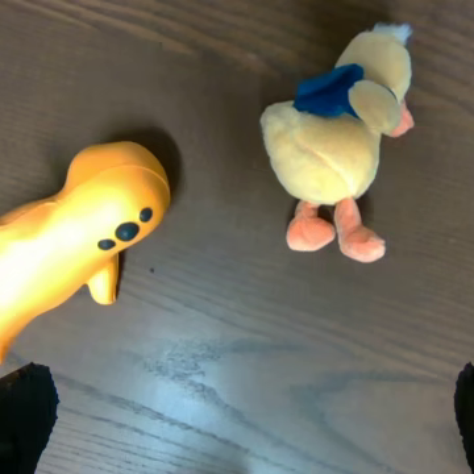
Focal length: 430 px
the plush duck at 324,127 left-right relation to gripper:
right
the orange toy lateral displacement from the gripper axis:
left: 11.4 cm
wrist frame vert delta from the gripper axis to the plush duck at 324,127:
up: 2.2 cm
fingertip advance needed to reach the plush duck at 324,127:
17.5 cm
